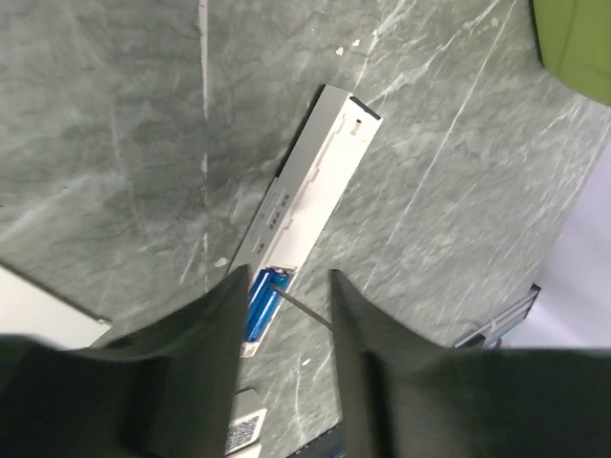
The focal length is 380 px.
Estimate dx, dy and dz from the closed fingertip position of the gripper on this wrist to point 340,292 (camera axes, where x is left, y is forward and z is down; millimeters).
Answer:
(-17, -36, 1)

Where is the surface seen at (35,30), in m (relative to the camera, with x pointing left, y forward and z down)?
(0.081, 0.111, -0.061)

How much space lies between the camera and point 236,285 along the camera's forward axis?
11.9 cm

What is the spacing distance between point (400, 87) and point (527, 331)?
69.3 centimetres

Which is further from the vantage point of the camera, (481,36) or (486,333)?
(486,333)

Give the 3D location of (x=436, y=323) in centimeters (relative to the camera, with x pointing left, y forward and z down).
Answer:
(-15.7, 44.2, 11.0)

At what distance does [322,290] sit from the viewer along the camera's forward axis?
266 mm

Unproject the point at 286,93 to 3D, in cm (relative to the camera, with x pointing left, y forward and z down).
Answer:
(0.8, 17.3, -6.4)

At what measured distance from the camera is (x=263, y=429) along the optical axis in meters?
0.311

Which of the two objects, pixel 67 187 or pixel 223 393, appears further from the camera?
pixel 67 187

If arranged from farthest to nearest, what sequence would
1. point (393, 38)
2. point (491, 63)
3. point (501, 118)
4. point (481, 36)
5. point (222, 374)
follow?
point (501, 118) → point (491, 63) → point (481, 36) → point (393, 38) → point (222, 374)

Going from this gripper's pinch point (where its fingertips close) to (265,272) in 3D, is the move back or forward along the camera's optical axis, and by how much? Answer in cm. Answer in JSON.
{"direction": "forward", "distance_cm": 4.2}

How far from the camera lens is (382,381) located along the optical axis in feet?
0.161

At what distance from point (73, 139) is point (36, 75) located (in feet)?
0.072

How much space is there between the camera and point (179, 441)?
0.235 feet

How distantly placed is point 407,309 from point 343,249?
0.150 m

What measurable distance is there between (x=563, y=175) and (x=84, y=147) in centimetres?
52.9

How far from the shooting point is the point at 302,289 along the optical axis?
0.824 feet

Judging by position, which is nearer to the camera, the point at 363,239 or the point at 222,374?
the point at 222,374

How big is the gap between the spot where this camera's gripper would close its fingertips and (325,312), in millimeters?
141

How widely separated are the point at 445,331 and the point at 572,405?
0.483 metres

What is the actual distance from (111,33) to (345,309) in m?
0.116

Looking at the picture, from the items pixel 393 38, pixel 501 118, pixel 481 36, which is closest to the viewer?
pixel 393 38

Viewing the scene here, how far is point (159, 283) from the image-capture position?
7.10 inches

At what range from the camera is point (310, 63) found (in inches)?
6.81

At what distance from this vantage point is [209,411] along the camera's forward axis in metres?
0.087

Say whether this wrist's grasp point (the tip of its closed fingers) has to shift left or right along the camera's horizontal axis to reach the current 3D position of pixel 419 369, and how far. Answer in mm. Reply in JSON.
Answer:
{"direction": "right", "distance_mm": 19}
